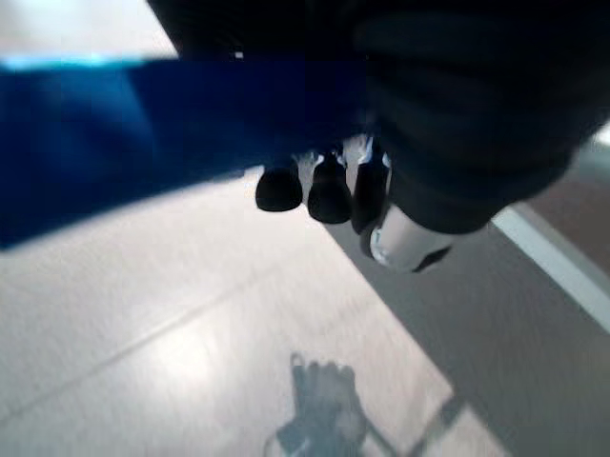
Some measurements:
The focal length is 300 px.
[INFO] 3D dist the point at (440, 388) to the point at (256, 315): 25 centimetres
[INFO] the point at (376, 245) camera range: 8 centimetres
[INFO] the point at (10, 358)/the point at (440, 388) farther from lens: The point at (440, 388)
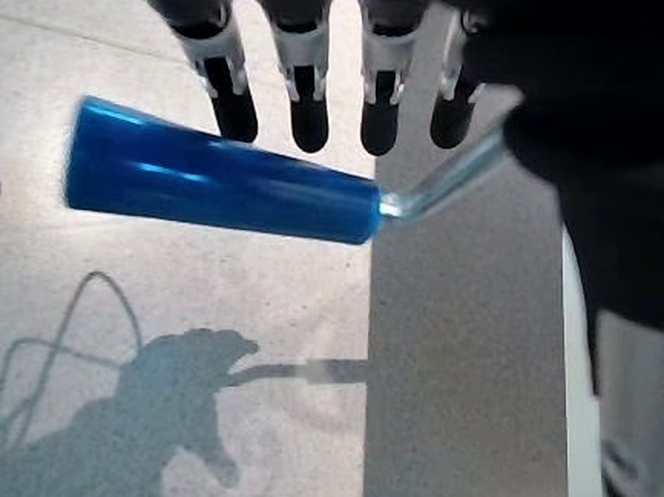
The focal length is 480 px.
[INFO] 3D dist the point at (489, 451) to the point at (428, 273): 22 centimetres
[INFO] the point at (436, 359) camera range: 51 centimetres
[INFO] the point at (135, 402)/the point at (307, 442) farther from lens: The point at (307, 442)
